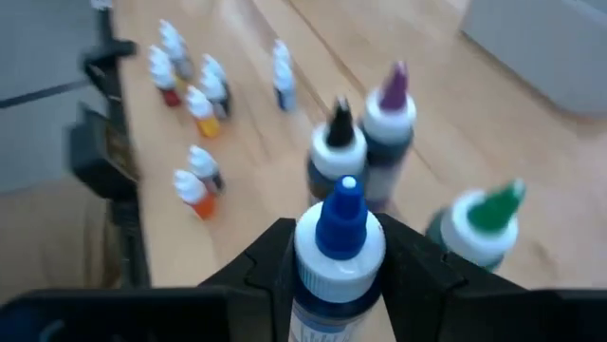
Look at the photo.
Looking at the blue-tipped food coloring bottle @ (339,249) and point (571,241), the camera sits closer to the blue-tipped food coloring bottle @ (339,249).
Looking at point (176,222) and point (237,277), the camera sits closer to point (237,277).
Looking at point (285,216) and point (266,56), the camera sits closer to point (285,216).
Looking at point (368,286) and point (319,154), the camera sits closer to point (368,286).
